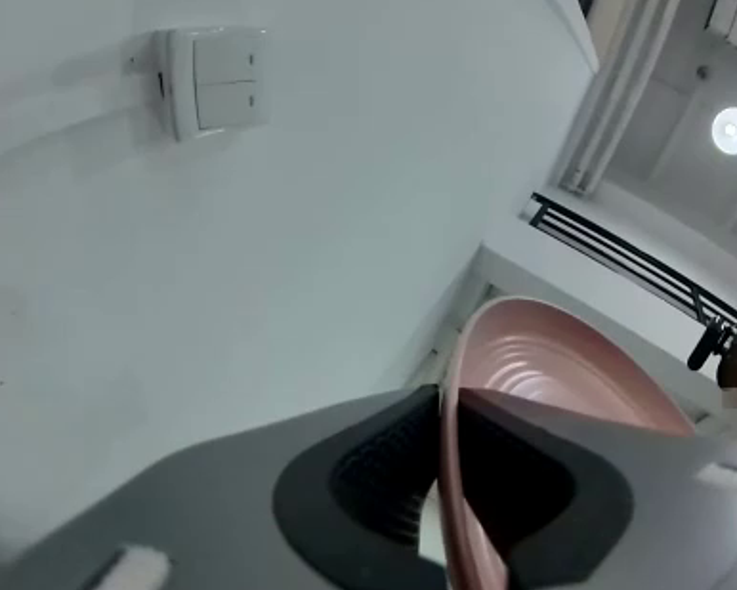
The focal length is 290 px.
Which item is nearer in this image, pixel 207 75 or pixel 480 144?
pixel 207 75

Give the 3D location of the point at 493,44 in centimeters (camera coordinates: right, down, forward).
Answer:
(24.9, -55.5, 45.1)

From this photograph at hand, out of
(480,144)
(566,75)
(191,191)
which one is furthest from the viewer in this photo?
(566,75)

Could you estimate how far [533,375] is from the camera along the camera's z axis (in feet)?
0.513

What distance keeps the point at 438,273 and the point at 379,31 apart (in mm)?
921

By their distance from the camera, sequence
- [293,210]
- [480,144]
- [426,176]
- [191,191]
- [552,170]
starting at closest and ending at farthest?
[191,191] < [293,210] < [426,176] < [480,144] < [552,170]

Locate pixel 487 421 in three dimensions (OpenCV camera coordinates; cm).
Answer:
(3.6, 4.2, 8.5)

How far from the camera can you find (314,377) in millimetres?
742

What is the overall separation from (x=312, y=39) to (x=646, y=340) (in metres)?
1.721

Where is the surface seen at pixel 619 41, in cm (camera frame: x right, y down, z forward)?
(233.0, -248.3, 143.4)

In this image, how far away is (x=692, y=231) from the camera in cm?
205.8

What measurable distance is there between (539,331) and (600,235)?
265.9cm

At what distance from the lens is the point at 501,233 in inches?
57.72

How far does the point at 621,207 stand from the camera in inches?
99.90

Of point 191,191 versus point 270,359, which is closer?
point 191,191

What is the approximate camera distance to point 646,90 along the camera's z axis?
5.638 feet

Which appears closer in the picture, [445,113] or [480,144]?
[445,113]

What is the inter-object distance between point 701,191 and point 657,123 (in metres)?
1.066

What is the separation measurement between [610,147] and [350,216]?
346.1 centimetres

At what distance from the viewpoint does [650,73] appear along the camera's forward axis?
146.9 centimetres

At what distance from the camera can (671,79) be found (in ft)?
4.771

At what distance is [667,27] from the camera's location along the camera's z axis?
3.470ft

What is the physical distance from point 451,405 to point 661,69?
13.554 ft
